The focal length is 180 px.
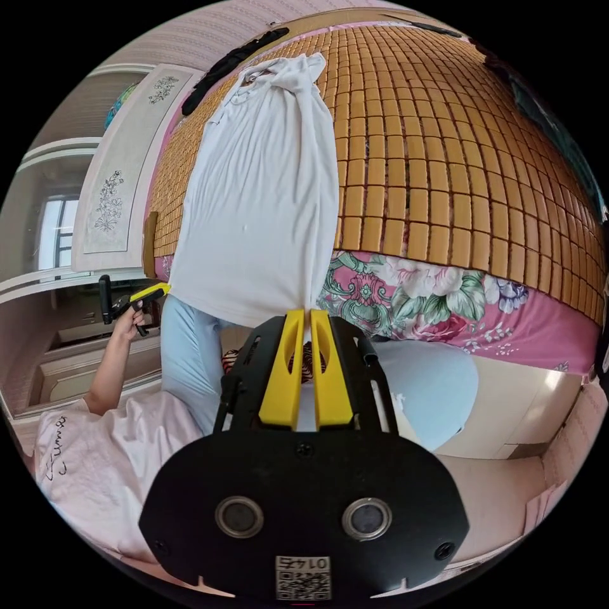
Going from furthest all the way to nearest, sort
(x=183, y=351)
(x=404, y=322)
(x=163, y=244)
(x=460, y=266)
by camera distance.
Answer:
(x=163, y=244)
(x=183, y=351)
(x=404, y=322)
(x=460, y=266)

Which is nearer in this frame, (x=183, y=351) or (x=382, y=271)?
(x=382, y=271)

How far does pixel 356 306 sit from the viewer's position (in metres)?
0.214

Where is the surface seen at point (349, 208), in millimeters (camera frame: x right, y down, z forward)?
(50, -119, 186)

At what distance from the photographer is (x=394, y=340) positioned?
8.57 inches

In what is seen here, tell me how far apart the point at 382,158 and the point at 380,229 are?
94 mm

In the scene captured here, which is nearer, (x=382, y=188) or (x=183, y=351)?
(x=382, y=188)

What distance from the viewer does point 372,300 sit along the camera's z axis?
0.656 ft

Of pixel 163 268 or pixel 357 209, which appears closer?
pixel 357 209

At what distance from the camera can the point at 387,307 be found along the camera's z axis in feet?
0.629

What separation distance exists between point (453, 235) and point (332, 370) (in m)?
0.182

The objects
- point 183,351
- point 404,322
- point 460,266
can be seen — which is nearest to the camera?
point 460,266

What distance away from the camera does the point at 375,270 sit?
18.9cm

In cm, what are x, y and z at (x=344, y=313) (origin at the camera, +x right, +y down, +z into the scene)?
(4.9, 0.4, 22.7)

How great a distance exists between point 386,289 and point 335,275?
65 mm

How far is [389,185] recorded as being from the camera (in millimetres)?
158

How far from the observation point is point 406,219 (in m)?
0.157

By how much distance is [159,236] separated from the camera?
0.581m

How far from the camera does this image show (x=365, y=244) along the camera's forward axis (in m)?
0.185

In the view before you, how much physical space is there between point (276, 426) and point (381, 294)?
177 mm

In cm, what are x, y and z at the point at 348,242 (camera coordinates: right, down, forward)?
(4.9, -7.8, 19.4)

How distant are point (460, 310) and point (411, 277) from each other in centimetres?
6.6

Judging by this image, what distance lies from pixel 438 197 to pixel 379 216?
71mm
